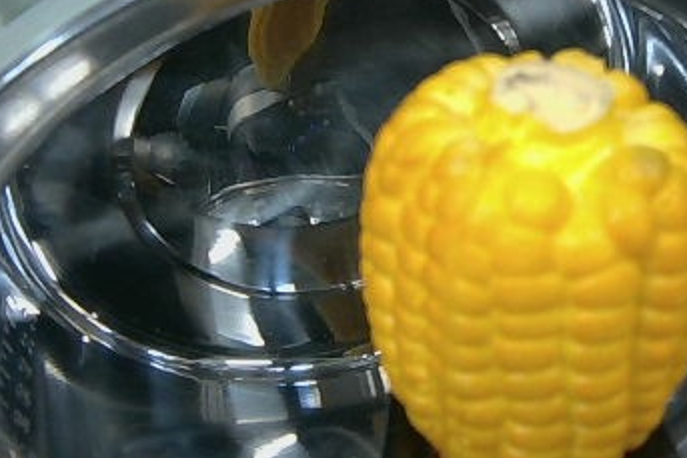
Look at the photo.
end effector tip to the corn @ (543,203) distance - 70mm
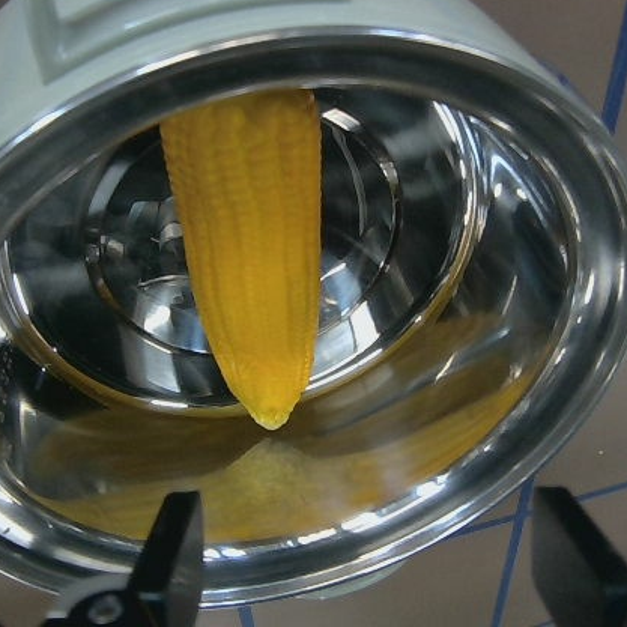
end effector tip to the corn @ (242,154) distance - 108mm
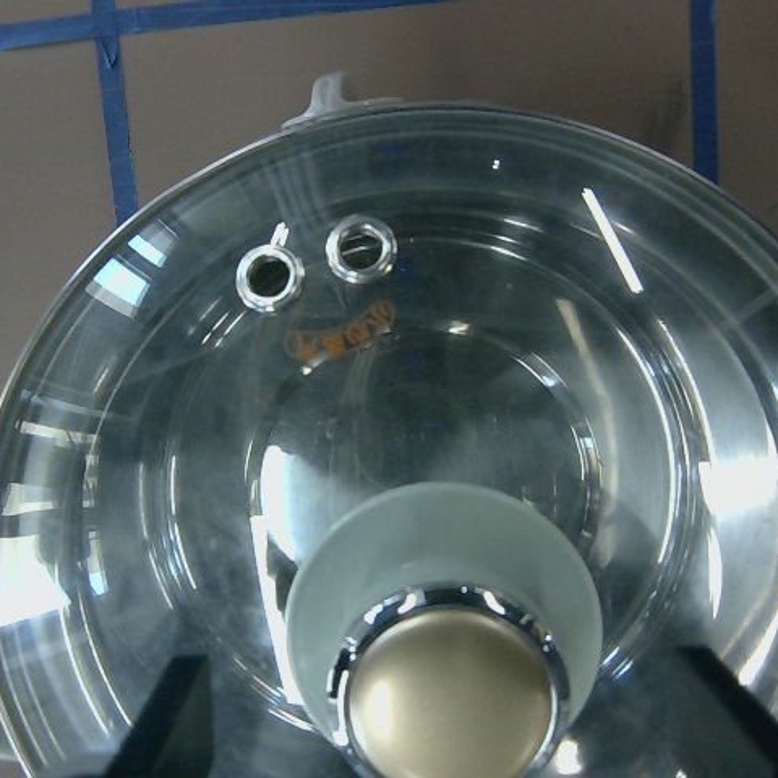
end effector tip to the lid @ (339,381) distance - 138mm
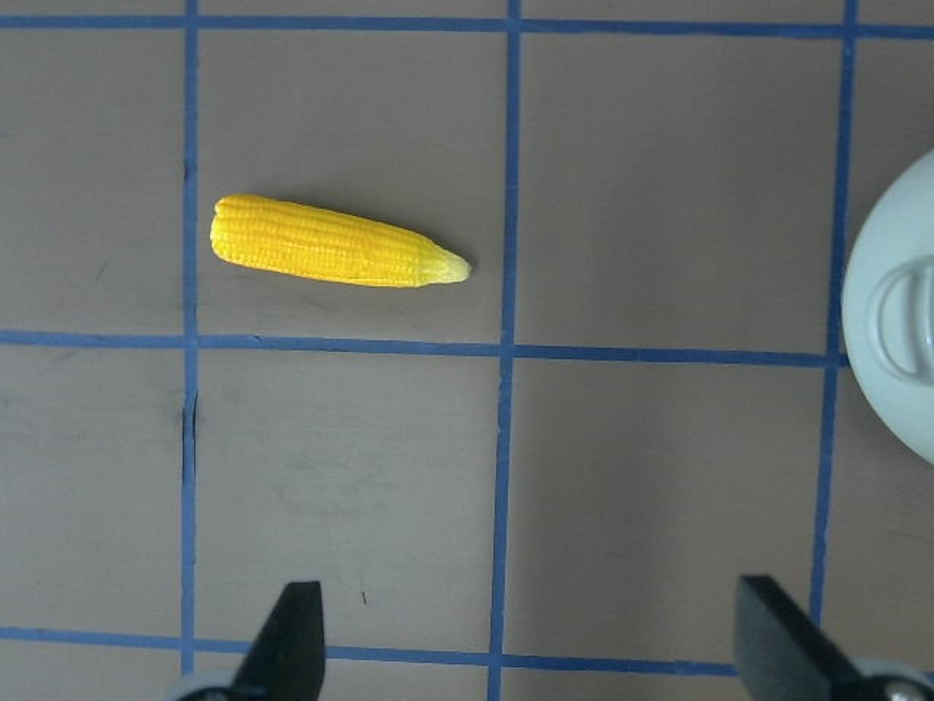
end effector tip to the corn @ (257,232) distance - 365mm
